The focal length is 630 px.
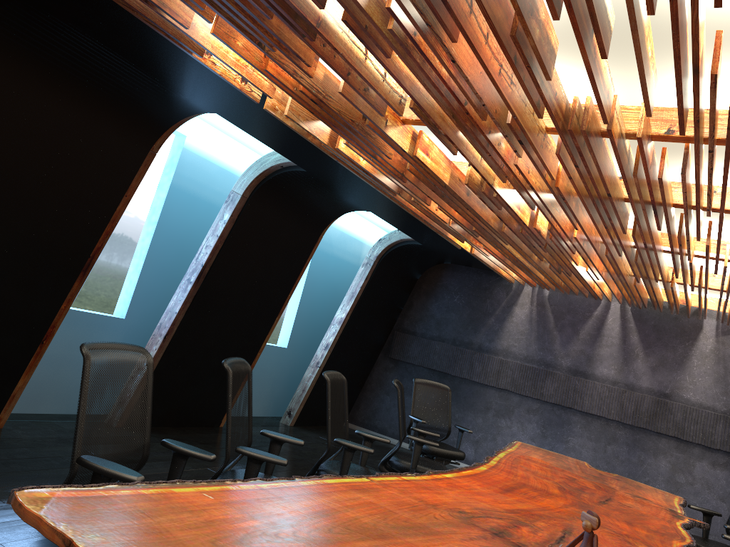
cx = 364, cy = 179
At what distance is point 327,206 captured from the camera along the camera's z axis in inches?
306

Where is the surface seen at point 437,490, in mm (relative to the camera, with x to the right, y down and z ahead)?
(419, 1801, 3621)

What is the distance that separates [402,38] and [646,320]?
775 centimetres

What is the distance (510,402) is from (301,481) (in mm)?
7244

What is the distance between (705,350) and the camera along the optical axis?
28.3 feet

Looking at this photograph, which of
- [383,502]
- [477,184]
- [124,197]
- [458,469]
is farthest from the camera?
[124,197]

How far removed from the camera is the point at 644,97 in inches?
113

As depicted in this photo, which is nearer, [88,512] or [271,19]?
[88,512]

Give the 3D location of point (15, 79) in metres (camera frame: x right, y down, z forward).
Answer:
(-2.51, -0.72, 4.49)

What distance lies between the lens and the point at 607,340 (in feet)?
30.2

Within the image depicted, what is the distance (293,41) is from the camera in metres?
3.35

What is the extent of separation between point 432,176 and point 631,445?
19.7 ft

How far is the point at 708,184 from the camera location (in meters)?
3.74

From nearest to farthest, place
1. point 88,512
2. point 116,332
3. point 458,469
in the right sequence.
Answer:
point 88,512
point 458,469
point 116,332

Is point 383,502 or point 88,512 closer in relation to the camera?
point 88,512

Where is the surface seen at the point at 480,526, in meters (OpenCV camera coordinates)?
(0.56, 1.70, 3.06)

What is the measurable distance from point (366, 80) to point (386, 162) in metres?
1.57

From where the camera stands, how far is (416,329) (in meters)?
10.6

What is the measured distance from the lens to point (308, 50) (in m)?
3.48

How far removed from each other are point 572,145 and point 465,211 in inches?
91.7

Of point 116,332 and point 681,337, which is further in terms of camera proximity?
point 681,337

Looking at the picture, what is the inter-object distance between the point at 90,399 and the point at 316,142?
2804 millimetres

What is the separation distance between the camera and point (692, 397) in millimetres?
8512
